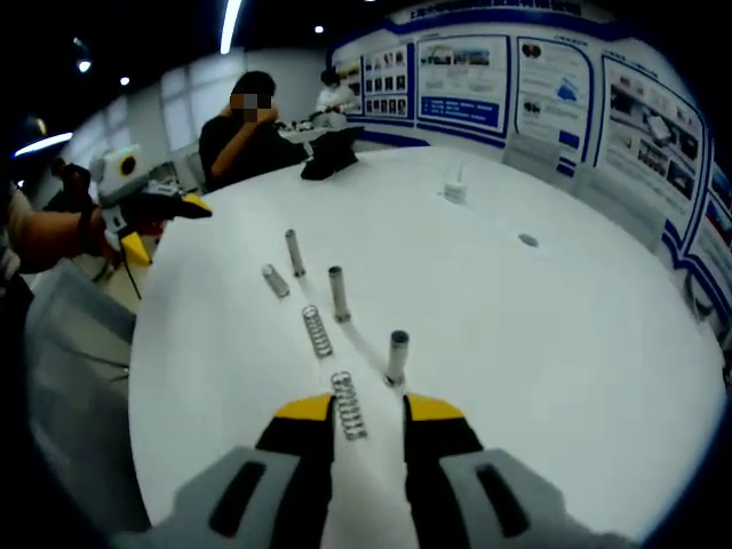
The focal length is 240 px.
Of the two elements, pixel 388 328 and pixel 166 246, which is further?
pixel 166 246

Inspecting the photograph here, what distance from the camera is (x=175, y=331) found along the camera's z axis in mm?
206

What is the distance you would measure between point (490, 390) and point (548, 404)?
0.061m

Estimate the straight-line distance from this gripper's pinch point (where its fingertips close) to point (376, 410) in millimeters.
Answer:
45

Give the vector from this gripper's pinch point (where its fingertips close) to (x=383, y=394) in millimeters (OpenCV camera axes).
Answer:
(6, 22, 43)

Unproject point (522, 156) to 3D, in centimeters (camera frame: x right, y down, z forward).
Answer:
(113.4, -94.6, 134.8)

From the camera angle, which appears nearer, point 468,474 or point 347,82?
point 468,474

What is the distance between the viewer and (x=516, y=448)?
0.400 ft

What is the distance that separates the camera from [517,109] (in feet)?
4.342

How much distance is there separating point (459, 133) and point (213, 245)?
2.486 meters

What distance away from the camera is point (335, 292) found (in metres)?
0.199

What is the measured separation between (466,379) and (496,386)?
2.8cm

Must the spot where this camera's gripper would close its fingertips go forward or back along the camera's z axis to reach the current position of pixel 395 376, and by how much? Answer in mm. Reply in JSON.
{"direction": "forward", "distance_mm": 39}

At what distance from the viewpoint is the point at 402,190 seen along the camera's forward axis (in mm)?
481

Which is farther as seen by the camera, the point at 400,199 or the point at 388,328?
the point at 400,199

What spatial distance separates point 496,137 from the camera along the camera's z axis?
165.8cm

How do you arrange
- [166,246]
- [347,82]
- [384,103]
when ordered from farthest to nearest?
[347,82] → [384,103] → [166,246]

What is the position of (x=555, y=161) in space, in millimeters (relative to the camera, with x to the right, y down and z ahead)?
(1300, -850, 1152)

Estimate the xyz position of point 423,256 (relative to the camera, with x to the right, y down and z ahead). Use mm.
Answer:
(68, -33, 299)

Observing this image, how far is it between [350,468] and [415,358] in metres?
0.103

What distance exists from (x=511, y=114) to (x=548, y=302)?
211.3cm

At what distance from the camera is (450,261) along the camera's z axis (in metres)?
0.290

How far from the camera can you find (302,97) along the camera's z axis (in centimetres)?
334.6

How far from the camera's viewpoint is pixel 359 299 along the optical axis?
24.5cm

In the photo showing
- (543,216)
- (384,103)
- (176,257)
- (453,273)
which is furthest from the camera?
(384,103)

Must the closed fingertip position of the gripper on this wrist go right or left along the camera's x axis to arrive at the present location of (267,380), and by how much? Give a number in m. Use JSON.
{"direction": "left", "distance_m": 0.089}

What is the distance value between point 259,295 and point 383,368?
6.30 inches
